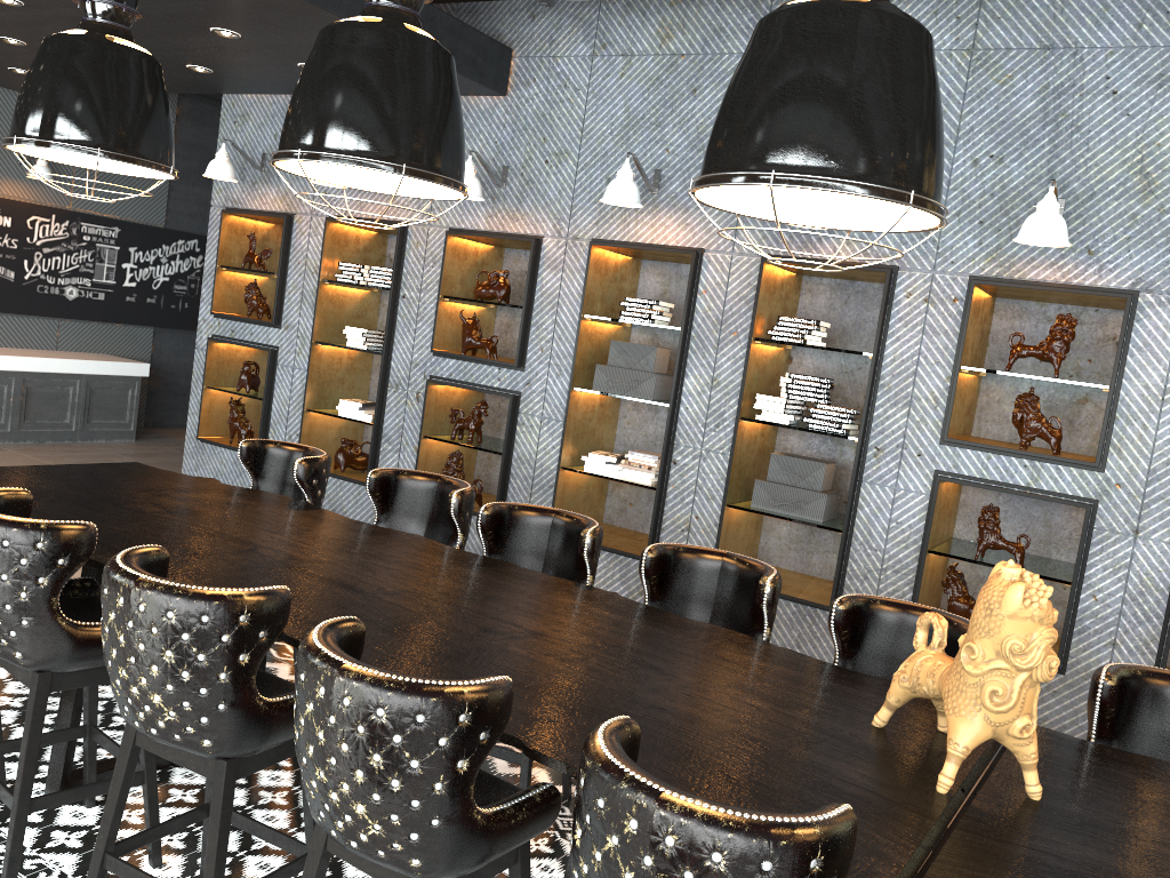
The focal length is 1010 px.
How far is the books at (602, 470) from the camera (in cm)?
627.0
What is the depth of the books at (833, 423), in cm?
552.8
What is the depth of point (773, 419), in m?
5.650
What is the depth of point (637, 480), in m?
6.072
